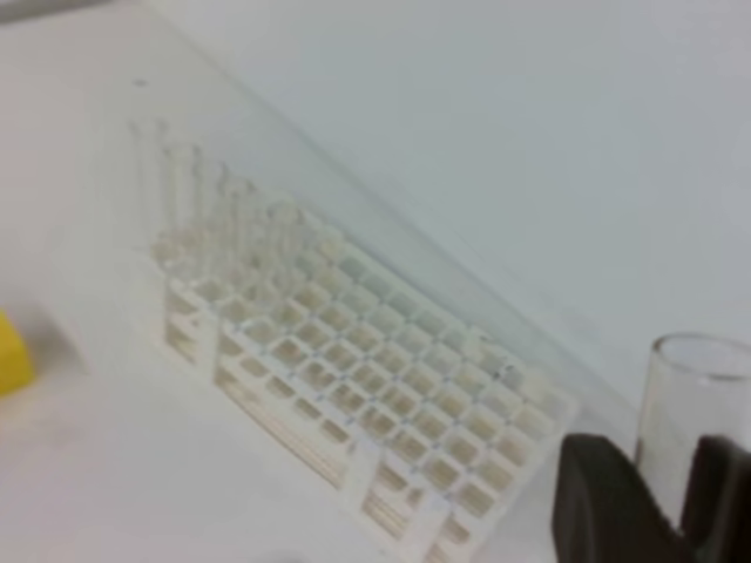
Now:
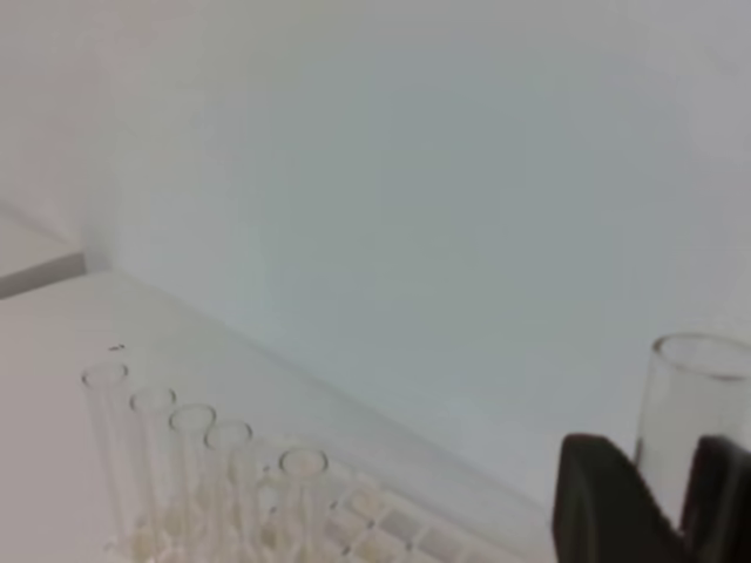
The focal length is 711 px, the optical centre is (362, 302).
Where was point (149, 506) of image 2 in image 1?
[171, 224]
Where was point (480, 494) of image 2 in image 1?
[421, 255]
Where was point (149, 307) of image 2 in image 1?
[164, 44]
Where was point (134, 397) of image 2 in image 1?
[169, 147]
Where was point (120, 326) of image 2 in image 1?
[137, 58]
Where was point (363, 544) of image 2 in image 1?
[322, 277]
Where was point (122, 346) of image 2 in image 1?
[139, 79]
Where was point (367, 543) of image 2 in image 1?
[326, 277]
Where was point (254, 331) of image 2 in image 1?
[257, 85]
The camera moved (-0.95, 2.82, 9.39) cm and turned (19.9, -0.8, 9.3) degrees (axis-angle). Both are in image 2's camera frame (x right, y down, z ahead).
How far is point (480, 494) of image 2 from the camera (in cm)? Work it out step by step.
In image 1: (421, 255)
Lens distortion: small
With the camera's turn undone = (421, 255) rotated by (-19.9, 0.8, -9.3) degrees = (445, 496)
Disparity in x = 445 - 480 = -35 px
Pixels from centre = 445 - 362 = 83 px
Depth = (focal length · move right - pixels from centre · move ahead) / disparity = (711 · (-0.95) - 83 · 9.39) / (-35) = (-675.45 - 779.37) / (-35) = -1454.82 / (-35) = 41.6 cm
